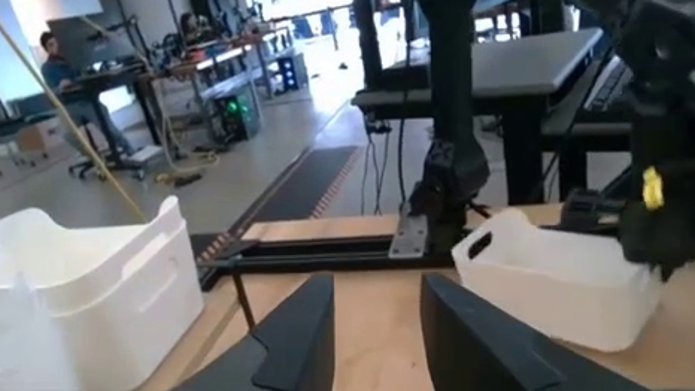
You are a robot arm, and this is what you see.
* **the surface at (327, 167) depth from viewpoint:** 339.2 cm
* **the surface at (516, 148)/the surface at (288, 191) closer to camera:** The surface at (516, 148)
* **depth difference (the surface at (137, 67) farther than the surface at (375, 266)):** 332.4 cm
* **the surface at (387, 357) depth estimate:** 55.8 cm
